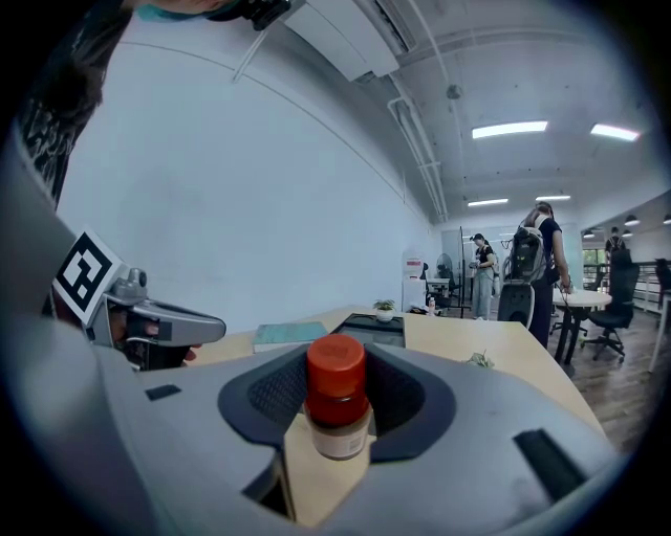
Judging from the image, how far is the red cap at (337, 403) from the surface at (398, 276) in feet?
7.5 ft
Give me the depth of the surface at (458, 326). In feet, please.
1.9 ft
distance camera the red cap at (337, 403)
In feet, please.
0.3 ft
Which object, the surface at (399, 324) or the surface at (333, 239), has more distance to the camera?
The surface at (333, 239)
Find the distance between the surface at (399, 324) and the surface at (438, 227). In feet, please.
17.7 ft
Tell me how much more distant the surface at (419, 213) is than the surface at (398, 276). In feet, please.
4.9 ft
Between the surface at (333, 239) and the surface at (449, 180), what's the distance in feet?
15.2 ft
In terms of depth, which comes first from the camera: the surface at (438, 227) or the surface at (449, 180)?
The surface at (449, 180)
